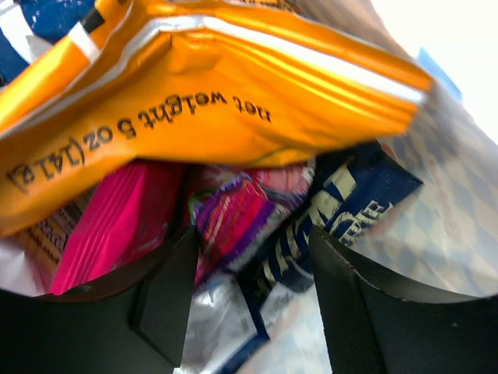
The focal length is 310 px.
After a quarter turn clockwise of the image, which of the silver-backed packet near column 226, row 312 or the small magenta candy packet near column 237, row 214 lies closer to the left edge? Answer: the silver-backed packet
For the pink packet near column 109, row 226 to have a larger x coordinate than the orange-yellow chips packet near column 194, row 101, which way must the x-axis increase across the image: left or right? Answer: left
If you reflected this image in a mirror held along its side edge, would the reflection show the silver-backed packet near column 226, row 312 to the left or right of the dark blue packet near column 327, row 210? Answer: right
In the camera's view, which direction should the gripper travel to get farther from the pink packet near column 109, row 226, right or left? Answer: right
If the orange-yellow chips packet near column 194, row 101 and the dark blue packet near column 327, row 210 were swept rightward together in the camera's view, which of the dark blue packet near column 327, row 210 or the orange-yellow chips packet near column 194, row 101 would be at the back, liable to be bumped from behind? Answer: the orange-yellow chips packet
